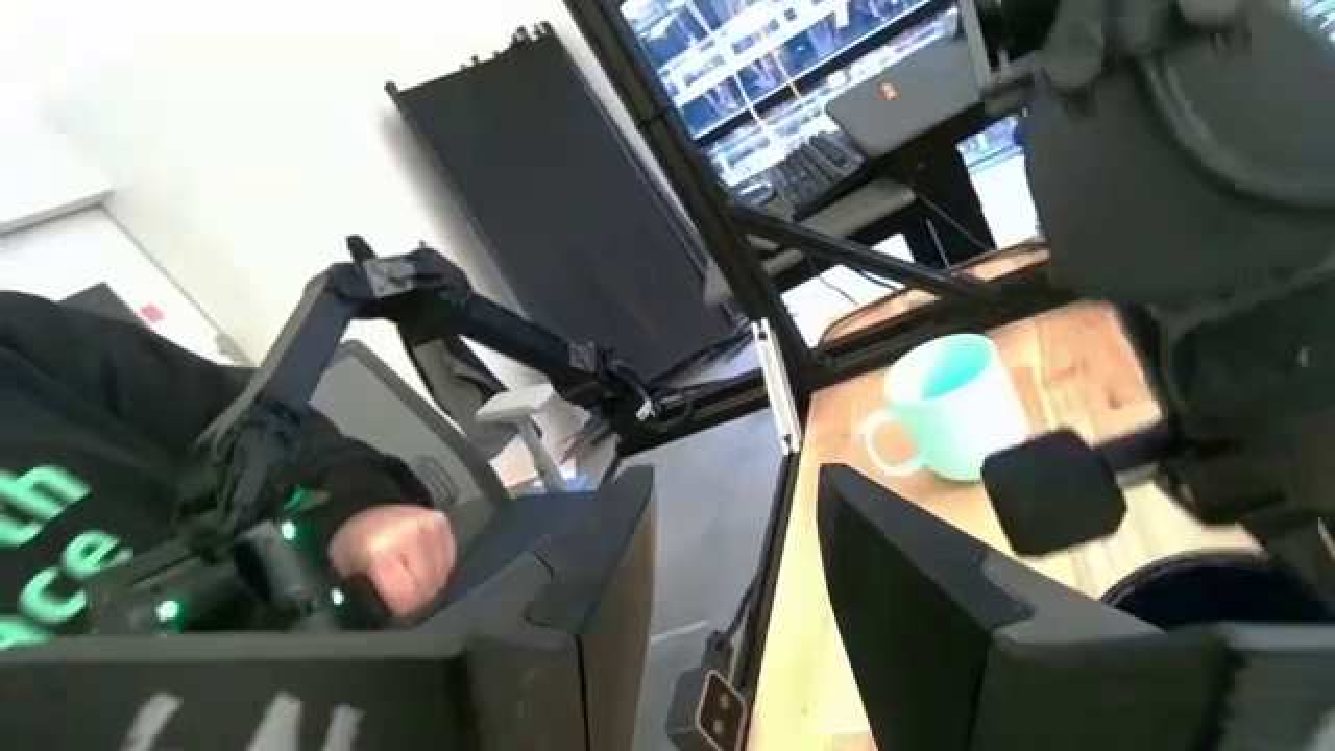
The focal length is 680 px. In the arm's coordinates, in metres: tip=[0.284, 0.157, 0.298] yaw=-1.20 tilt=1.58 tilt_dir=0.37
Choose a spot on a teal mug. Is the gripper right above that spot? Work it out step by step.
Teal mug: at (952, 397)
Where the gripper would land: below the picture
Error right in the picture ~ 0.093 m
Error up in the picture ~ 0.362 m
Picture right, in the arm's axes = (cos(yaw), sin(yaw)) = (cos(-1.20), sin(-1.20)) = (0.362, -0.932)
Picture up, in the arm's axes = (-sin(yaw), cos(yaw)) = (0.932, 0.362)
Move = error right * picture right + error up * picture up = 0.093 * (0.362, -0.932) + 0.362 * (0.932, 0.362) = (0.371, 0.044) m
New position = tip + move = (0.284, 0.157) + (0.371, 0.044) = (0.655, 0.201) m
Length of the move = sqrt(0.371**2 + 0.044**2) = 0.374 m
Lined up (within 0.02 m)? 0.374 >= 0.02, so no
